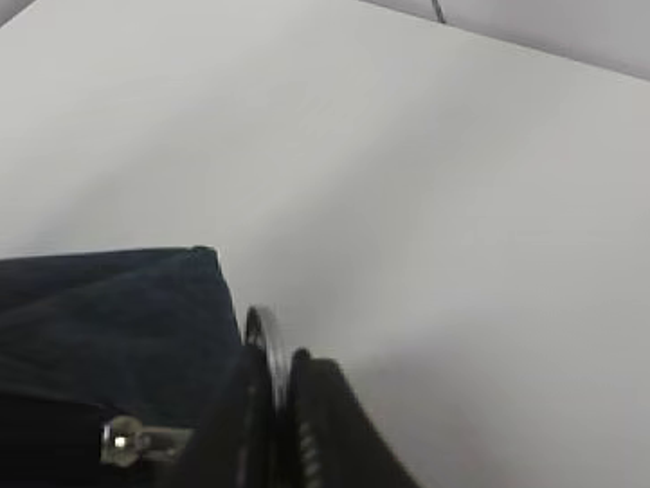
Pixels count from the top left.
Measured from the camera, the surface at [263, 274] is 393 mm away.
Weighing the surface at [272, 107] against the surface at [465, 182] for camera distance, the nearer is the surface at [465, 182].
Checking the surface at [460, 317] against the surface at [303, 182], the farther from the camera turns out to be the surface at [303, 182].
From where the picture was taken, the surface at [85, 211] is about 488 mm away.
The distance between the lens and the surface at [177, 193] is 463 mm.
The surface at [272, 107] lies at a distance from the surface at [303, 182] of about 74 mm.
